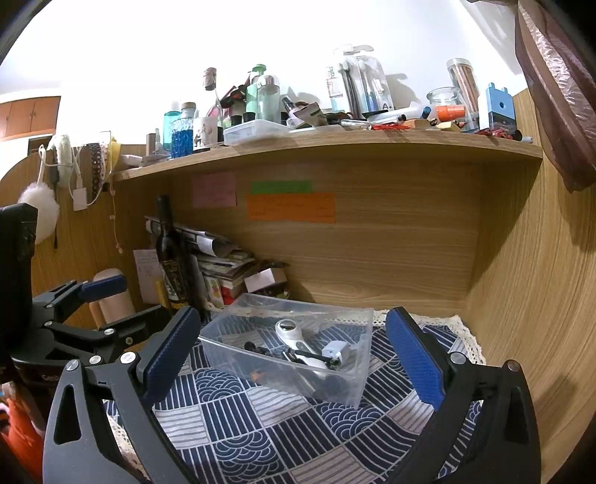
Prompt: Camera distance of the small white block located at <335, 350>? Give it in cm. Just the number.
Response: 33.3

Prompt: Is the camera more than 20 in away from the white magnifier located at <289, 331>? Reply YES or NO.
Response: NO.

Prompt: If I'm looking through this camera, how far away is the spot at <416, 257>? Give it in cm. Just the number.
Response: 43.0

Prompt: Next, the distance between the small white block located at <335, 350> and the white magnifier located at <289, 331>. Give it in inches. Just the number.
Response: 3.6

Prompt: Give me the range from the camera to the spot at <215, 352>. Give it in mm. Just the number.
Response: 314

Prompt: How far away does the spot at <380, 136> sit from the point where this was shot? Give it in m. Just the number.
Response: 0.209

